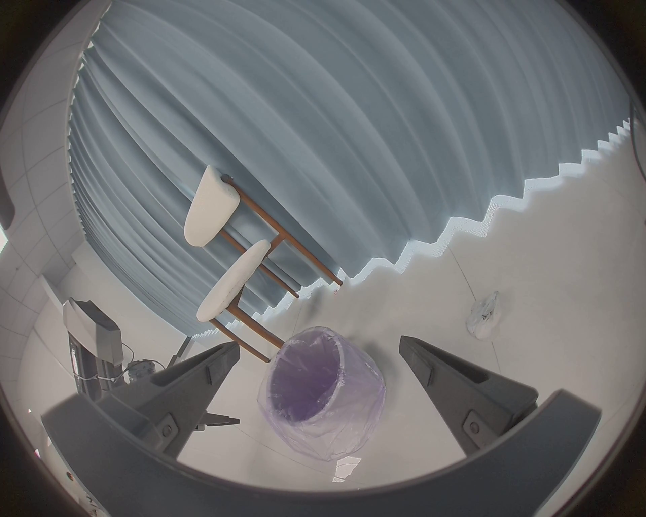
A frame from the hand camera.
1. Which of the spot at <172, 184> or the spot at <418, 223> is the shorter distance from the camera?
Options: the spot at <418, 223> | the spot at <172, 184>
the spot at <418, 223>
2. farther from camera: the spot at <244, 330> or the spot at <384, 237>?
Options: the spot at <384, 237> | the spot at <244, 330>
the spot at <244, 330>
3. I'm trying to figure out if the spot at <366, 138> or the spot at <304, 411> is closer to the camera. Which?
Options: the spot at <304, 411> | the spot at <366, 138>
the spot at <304, 411>
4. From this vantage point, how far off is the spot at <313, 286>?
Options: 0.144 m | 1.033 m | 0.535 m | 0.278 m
1.033 m
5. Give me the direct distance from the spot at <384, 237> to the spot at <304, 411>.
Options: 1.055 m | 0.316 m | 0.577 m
0.577 m
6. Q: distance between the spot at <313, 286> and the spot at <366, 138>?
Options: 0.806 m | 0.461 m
0.806 m
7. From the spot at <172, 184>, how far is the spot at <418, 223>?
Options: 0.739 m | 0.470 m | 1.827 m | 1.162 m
1.162 m
